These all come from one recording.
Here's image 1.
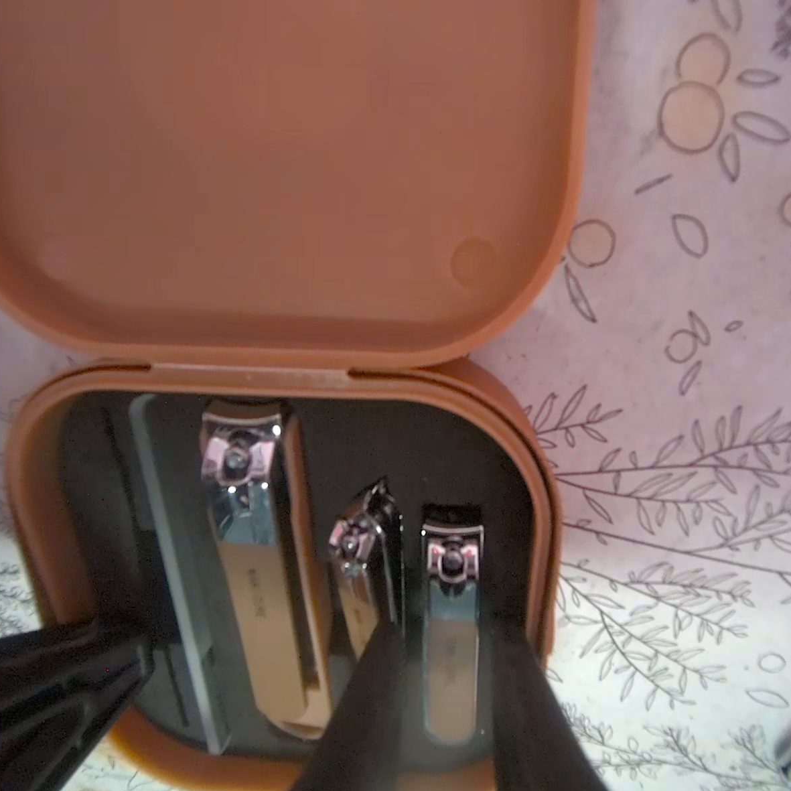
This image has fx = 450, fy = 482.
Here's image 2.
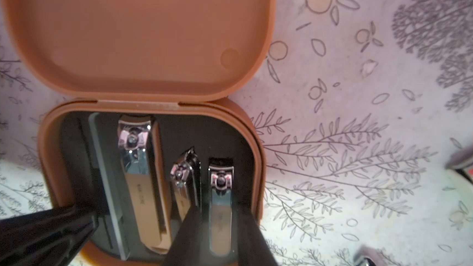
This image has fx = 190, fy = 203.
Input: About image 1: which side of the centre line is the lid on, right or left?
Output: left
